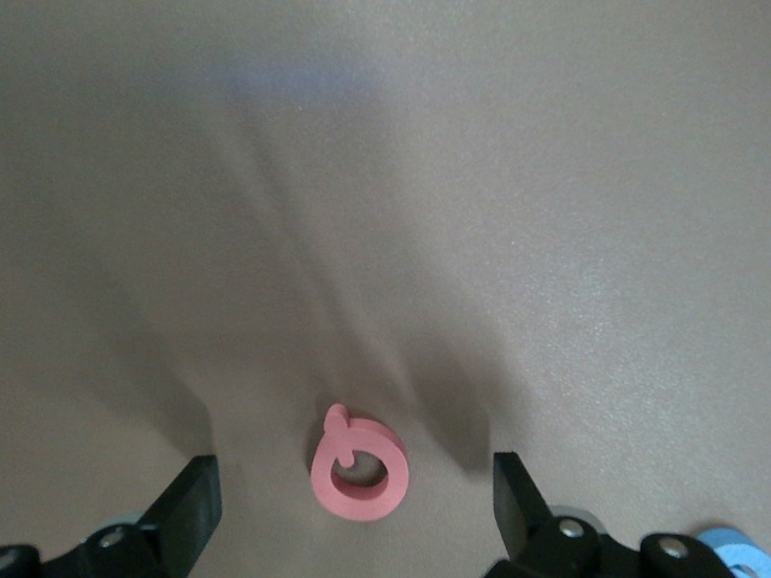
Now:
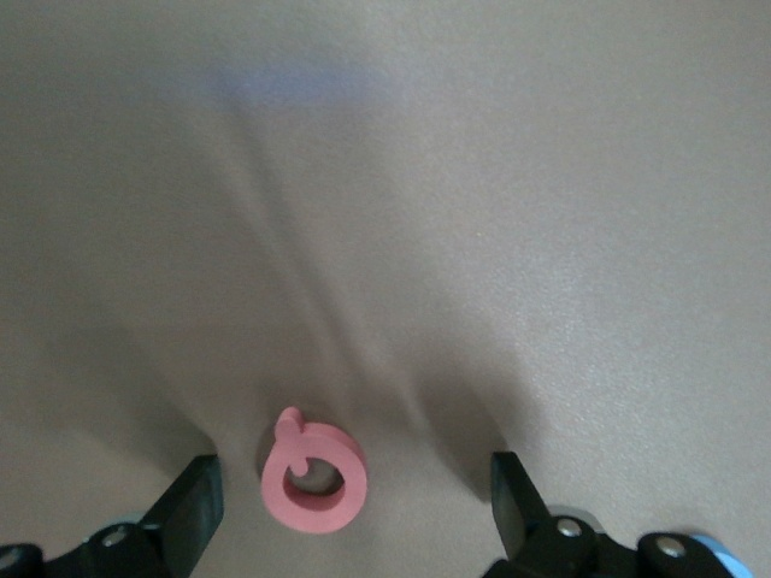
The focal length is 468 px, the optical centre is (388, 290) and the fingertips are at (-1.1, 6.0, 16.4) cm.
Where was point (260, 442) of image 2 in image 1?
[309, 436]
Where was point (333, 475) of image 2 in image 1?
[376, 466]
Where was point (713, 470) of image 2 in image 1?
[739, 465]
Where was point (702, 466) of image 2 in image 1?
[728, 462]
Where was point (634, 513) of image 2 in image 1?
[662, 506]
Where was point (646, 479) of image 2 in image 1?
[673, 474]
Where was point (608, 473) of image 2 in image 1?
[636, 467]
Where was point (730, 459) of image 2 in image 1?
[756, 455]
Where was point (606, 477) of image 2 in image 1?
[634, 471]
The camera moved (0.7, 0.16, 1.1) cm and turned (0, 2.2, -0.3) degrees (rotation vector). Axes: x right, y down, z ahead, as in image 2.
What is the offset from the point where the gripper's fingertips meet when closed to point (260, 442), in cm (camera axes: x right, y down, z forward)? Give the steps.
Same point in image 1: (309, 436)
Lens distortion: small
Without the rotation = (309, 436) rotated by (0, -2.2, 0.3) degrees = (290, 437)
Parallax in x = 290 - 260 = 30 px
Pixels from centre = 290 - 388 = -98 px
Depth = (focal length * move right - pixels from centre * move ahead) / parallax = (468 * 0.7 - (-98) * 1.1) / 30 = (327.6 - (-107.8)) / 30 = 435.4 / 30 = 14.5 cm
Right of the camera = (x - centre x) * depth / focal length = (260 - 388) * 14.5 / 468 = -4.0 cm
Down from the camera = (y - centre y) * depth / focal length = (442 - 290) * 14.5 / 468 = 4.7 cm
Offset = (right, down, depth) - fingertips = (-4.0, 4.7, 14.5) - (-1.1, 6.0, 16.4) = (-2.9, -1.3, -1.9) cm
Between the fingers? maybe
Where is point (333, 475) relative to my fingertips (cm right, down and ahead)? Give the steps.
Same point in image 1: (376, 466)
Lens distortion: small
Without the rotation = (376, 466) rotated by (0, -2.2, 0.3) degrees = (357, 466)
Parallax in x = 357 - 333 = 24 px
Pixels from centre = 357 - 388 = -31 px
Depth = (focal length * move right - pixels from centre * move ahead) / parallax = (468 * 0.7 - (-31) * 1.1) / 24 = (327.6 - (-34.1)) / 24 = 361.7 / 24 = 15.1 cm
Right of the camera = (x - centre x) * depth / focal length = (333 - 388) * 15.1 / 468 = -1.8 cm
Down from the camera = (y - centre y) * depth / focal length = (475 - 290) * 15.1 / 468 = 6.0 cm
Offset = (right, down, depth) - fingertips = (-1.8, 6.0, 15.1) - (-1.1, 6.0, 16.4) = (-0.7, 0.0, -1.3) cm
Between the fingers? yes
